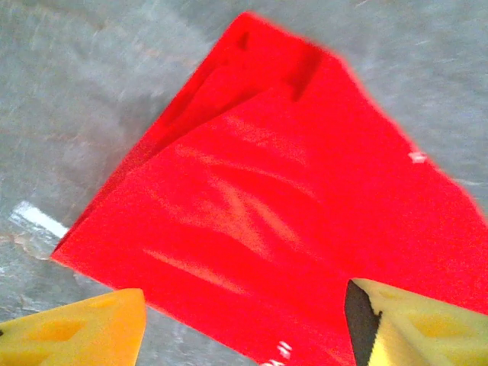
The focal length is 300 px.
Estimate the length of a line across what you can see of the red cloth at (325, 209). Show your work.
Real size ≈ 18.8 cm
Endpoints: (222, 343), (393, 124)
Size in pixels = √((393 - 222)² + (343 - 124)²) = 278 px
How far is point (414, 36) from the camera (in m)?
0.20
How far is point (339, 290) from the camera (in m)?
0.21
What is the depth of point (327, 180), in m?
0.19
